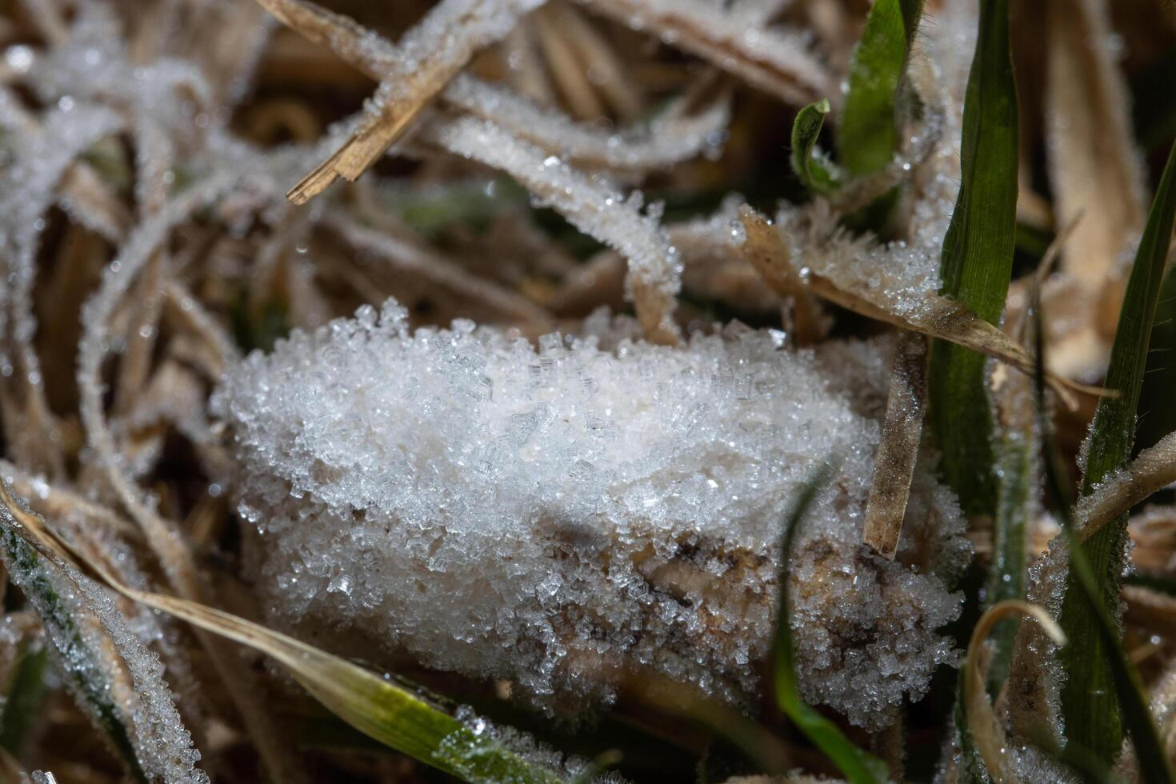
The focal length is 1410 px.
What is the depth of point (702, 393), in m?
0.071
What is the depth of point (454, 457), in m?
0.068
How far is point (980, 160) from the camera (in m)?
0.069
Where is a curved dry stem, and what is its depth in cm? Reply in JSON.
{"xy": [923, 322], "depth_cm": 7.0}
